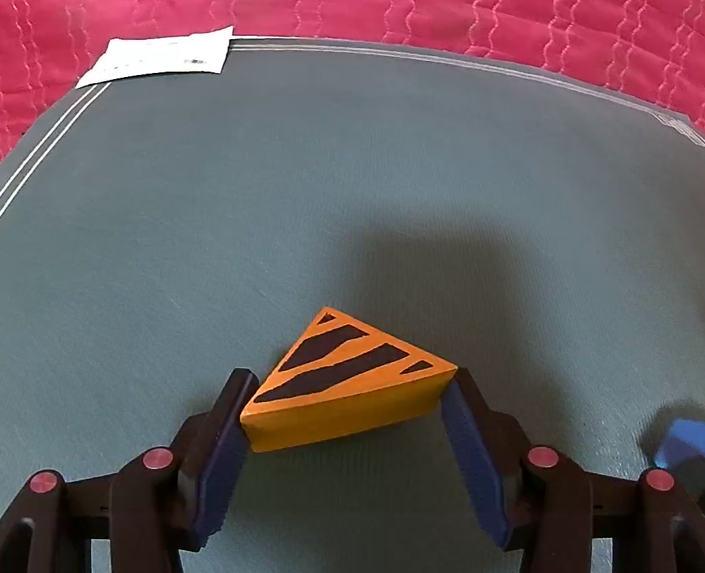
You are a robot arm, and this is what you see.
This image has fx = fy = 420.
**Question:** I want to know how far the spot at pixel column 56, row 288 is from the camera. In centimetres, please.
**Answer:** The camera sees the spot at pixel column 56, row 288 at a depth of 16.3 cm.

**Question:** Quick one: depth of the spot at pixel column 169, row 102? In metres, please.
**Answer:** The spot at pixel column 169, row 102 lies at roughly 0.283 m from the camera.

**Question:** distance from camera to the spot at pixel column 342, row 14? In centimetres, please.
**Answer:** The camera sees the spot at pixel column 342, row 14 at a depth of 39.2 cm.

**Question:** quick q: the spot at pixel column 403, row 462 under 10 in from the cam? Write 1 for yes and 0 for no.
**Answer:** 1

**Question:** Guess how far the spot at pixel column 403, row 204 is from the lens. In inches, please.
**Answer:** In this image, the depth of the spot at pixel column 403, row 204 is roughly 8.8 in.

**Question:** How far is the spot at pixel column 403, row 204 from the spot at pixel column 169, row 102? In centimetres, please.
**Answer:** The segment joining the spot at pixel column 403, row 204 and the spot at pixel column 169, row 102 has a length of 20.8 cm.

